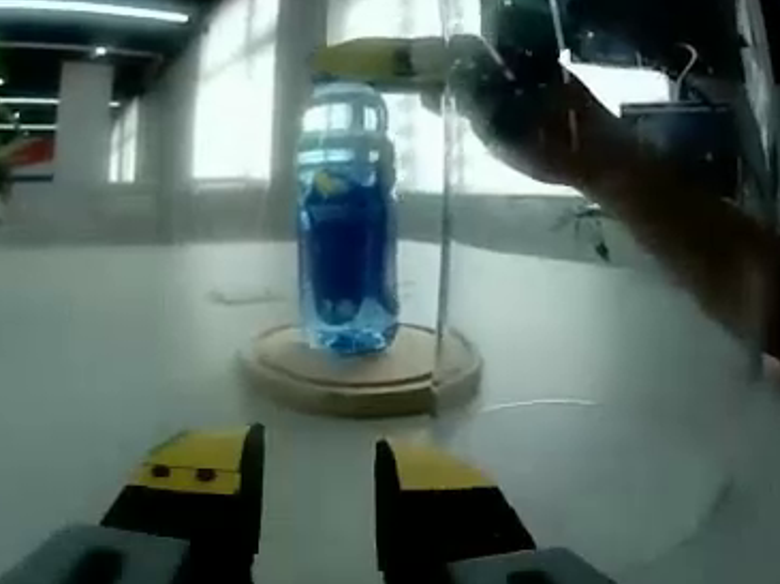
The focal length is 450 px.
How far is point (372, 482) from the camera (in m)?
0.179
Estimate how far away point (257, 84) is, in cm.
342.0
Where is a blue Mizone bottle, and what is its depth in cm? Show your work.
Position in the image: (349, 223)
Edges: (300, 220), (394, 218)
Apparent span = sqrt((394 - 300)^2 + (220 - 218)^2) = 94 px
Real span: about 6.2 cm
Depth = focal length * real span / apparent span = 450 * 6.2 / 94 = 29.7 cm
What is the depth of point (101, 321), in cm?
40.8
